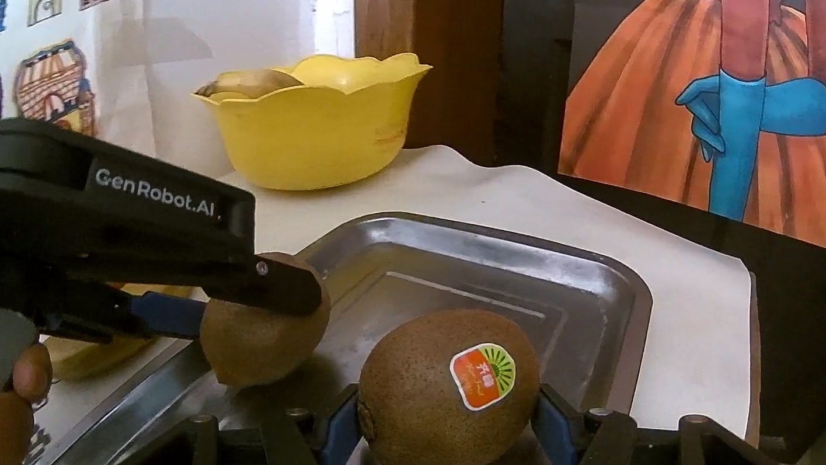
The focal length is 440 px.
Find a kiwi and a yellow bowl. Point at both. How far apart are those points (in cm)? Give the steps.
Kiwi: at (449, 387), depth ≈ 11.0 cm
Yellow bowl: at (328, 131), depth ≈ 30.3 cm
Offset in the image plane ≈ 16.8 cm
Depth offset = 30.3 - 11.0 = 19.3 cm
Straight-line distance = √(offset in the image plane² + depth offset²) = √(16.8² + 19.3²) = 25.6 cm
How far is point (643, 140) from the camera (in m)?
0.566
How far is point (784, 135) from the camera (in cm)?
46.2
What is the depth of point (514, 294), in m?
0.246
